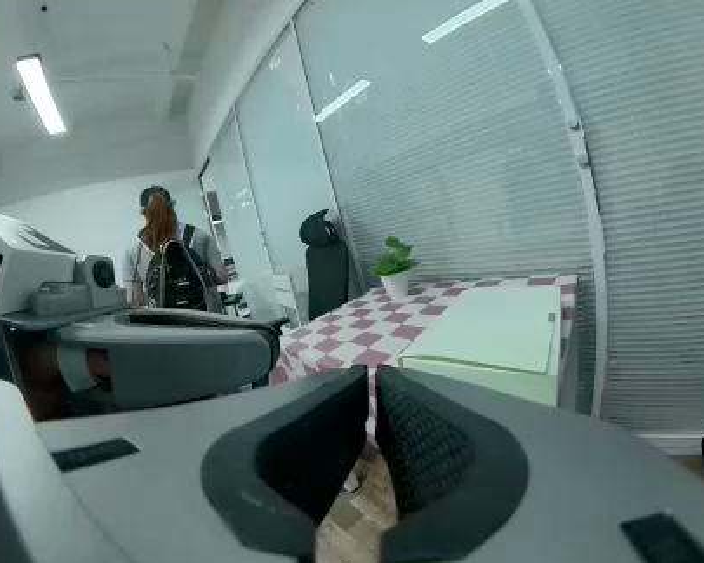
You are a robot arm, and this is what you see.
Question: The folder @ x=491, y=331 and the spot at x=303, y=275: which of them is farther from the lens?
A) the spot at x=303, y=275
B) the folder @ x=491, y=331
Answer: A

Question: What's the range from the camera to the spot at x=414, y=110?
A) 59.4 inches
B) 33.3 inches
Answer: B

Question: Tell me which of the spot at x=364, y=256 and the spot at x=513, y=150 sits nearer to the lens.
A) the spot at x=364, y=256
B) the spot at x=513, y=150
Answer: B

